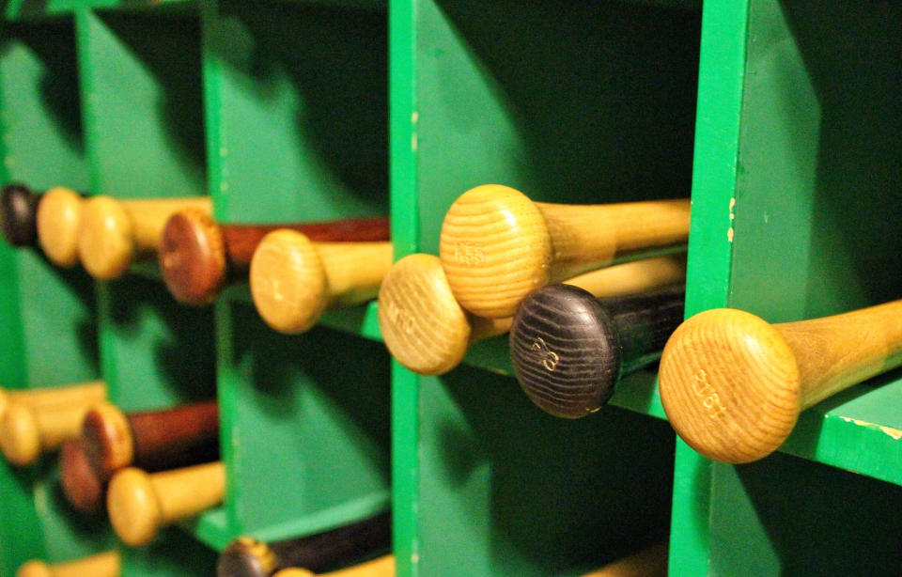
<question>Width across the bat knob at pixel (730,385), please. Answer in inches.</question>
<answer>roughly 2.0 in</answer>
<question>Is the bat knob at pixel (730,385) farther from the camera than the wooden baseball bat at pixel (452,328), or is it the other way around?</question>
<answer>Looks like the wooden baseball bat.</answer>
